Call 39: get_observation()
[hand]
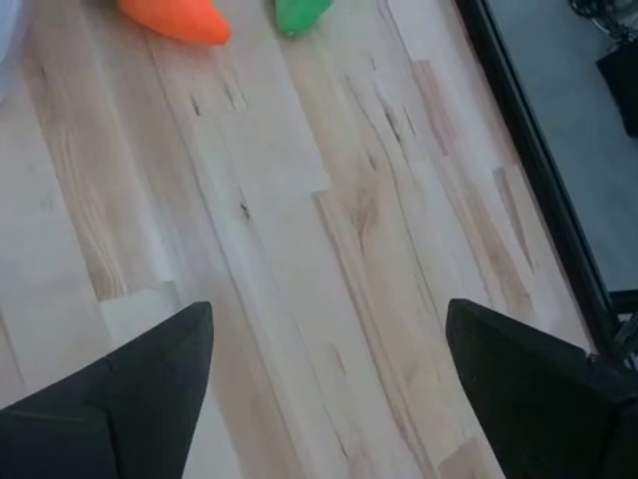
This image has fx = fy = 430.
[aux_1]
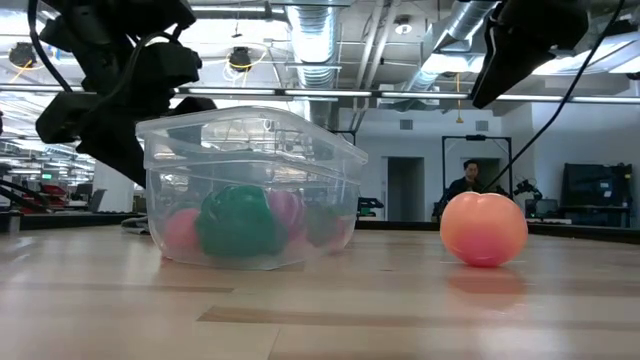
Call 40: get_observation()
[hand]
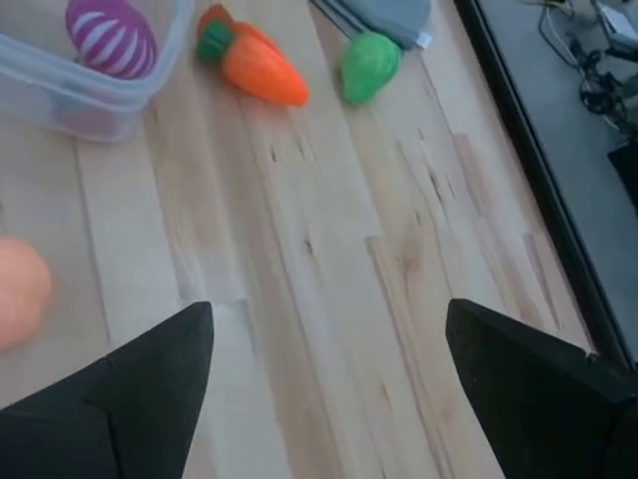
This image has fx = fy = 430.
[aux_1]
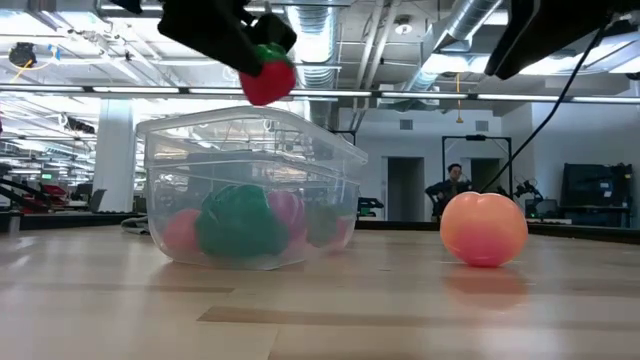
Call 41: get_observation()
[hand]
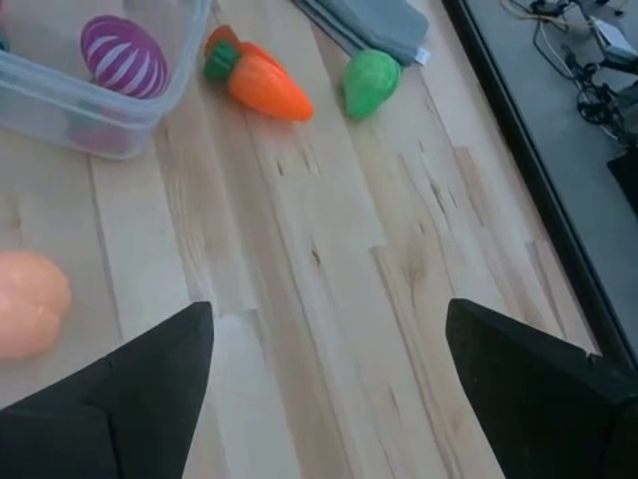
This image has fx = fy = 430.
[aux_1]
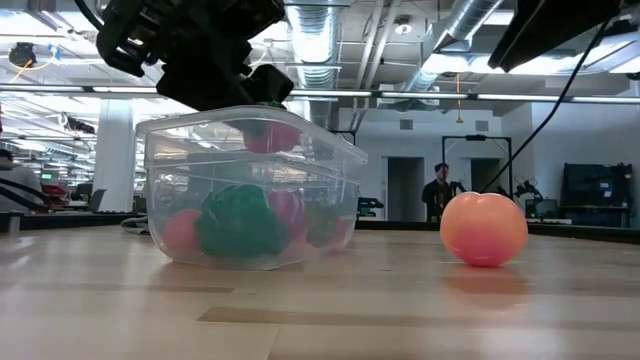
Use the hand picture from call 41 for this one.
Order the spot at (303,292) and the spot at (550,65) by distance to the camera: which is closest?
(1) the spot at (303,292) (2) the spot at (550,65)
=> (1) the spot at (303,292)
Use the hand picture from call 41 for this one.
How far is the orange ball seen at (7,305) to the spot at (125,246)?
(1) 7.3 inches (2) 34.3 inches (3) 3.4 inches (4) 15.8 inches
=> (3) 3.4 inches
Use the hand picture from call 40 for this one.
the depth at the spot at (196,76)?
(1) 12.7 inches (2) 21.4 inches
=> (1) 12.7 inches
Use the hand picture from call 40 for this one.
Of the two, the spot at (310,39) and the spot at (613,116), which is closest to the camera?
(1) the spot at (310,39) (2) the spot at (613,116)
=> (1) the spot at (310,39)
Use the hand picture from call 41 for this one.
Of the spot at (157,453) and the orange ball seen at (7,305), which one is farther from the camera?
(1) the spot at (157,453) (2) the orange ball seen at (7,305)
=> (2) the orange ball seen at (7,305)
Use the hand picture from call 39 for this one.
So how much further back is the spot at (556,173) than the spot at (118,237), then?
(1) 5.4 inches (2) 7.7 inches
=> (2) 7.7 inches
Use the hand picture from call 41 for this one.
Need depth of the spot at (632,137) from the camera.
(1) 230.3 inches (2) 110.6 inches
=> (2) 110.6 inches
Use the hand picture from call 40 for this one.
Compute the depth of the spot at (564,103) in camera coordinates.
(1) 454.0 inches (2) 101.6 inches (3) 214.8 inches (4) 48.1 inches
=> (2) 101.6 inches
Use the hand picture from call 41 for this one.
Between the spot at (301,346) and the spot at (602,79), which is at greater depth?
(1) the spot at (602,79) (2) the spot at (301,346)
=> (1) the spot at (602,79)
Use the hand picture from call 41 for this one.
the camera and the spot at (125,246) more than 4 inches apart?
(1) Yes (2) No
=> (1) Yes
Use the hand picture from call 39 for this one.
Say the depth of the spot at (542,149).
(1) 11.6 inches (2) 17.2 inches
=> (2) 17.2 inches
